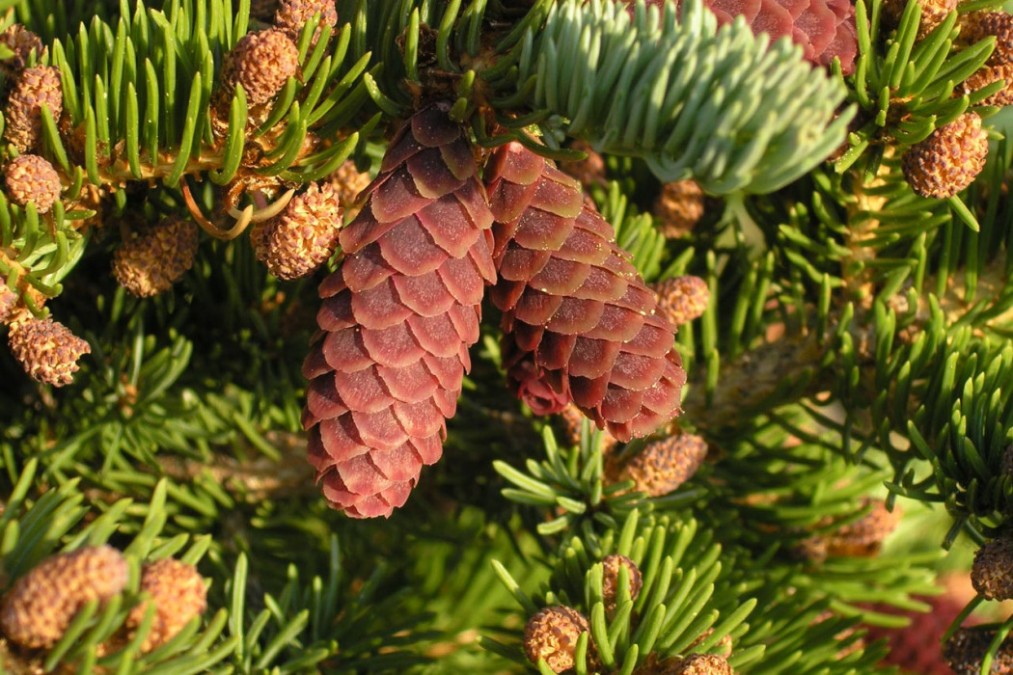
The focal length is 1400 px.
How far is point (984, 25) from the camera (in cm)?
17.5
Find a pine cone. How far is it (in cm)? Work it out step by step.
Pixel: (397, 319)
Endpoints: (351, 513), (449, 106)
Size in pixels = sqrt((449 - 351)**2 + (513 - 106)**2) = 419 px
Real size ~ 4.8 cm
Depth = focal length * real size / size in pixels = 1400 * 4.8 / 419 = 16.0 cm
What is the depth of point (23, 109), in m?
0.163
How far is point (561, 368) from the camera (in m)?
0.169
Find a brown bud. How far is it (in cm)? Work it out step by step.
Pixel: (300, 233)
Endpoints: (267, 268), (337, 195)
Size in pixels = sqrt((337 - 267)**2 + (268 - 195)**2) = 101 px
Real size ~ 1.2 cm
Depth = focal length * real size / size in pixels = 1400 * 1.2 / 101 = 16.6 cm
